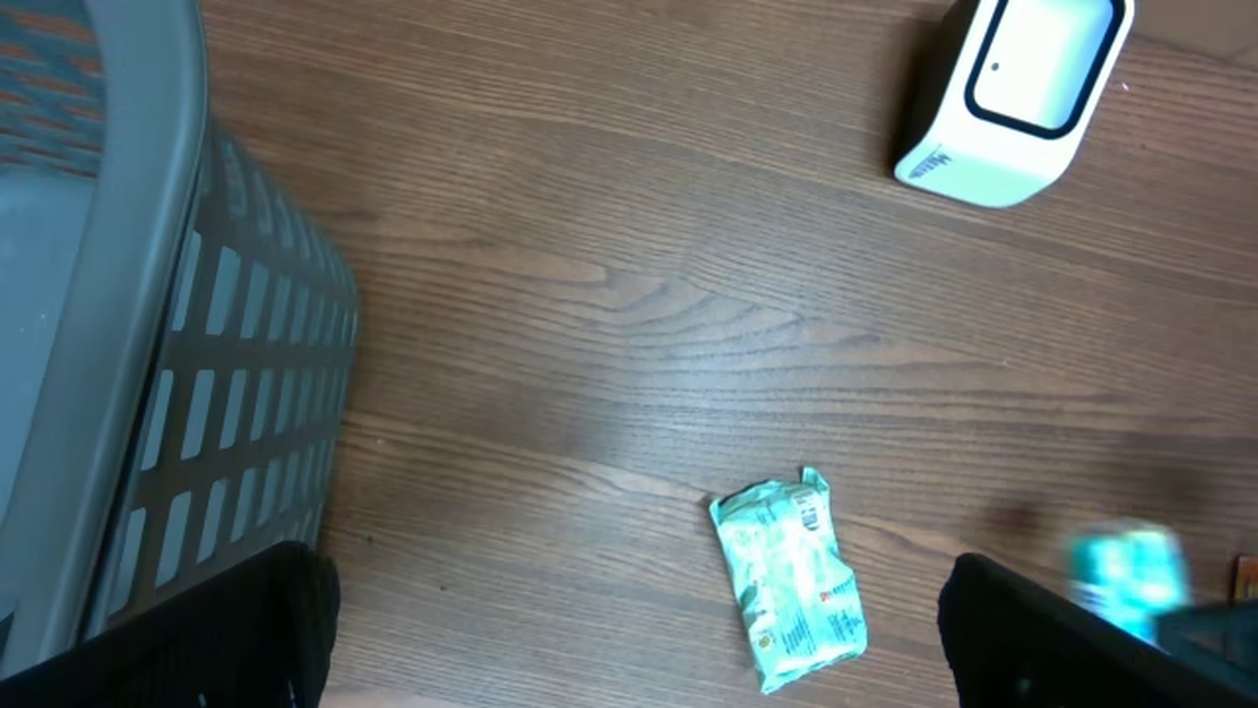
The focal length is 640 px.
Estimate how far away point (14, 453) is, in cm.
35.5
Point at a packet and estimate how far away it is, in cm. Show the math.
Location: (793, 579)
Edges: (764, 482), (817, 667)
Span in the image = √((817 − 764)² + (667 − 482)²) = 192 px
True span ≈ 11.3 cm
Distance from the camera = focal length × true span ÷ span in the image = 640 × 11.3 ÷ 192 = 37.7 cm
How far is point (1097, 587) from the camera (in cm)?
40.2
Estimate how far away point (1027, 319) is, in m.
0.437
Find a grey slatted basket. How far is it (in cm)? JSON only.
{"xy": [217, 410], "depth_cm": 19.7}
